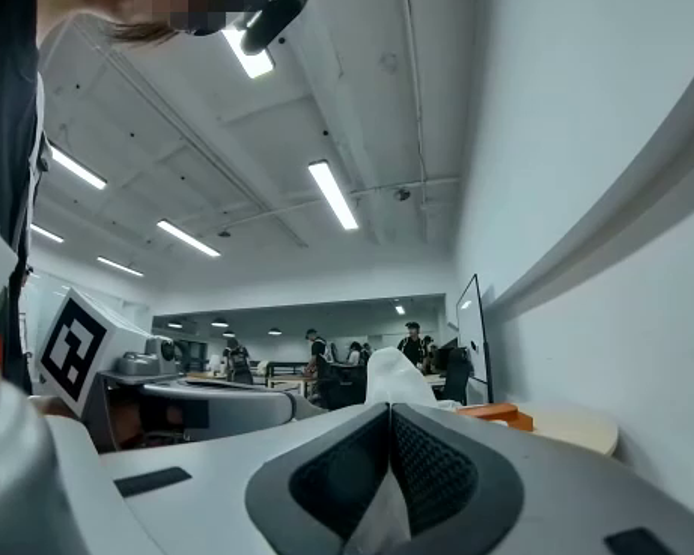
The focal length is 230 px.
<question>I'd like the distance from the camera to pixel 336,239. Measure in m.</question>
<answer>It's 4.412 metres away.</answer>
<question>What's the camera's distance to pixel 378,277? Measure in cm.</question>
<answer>About 393.2 centimetres.</answer>
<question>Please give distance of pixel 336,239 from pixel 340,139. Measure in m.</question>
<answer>~2.353 metres</answer>
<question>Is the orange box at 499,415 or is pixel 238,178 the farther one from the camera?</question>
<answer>Pixel 238,178, it's more distant.</answer>
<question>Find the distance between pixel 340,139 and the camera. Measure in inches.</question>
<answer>85.2 inches.</answer>
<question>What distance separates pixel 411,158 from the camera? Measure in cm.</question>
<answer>243.4 centimetres, roughly.</answer>
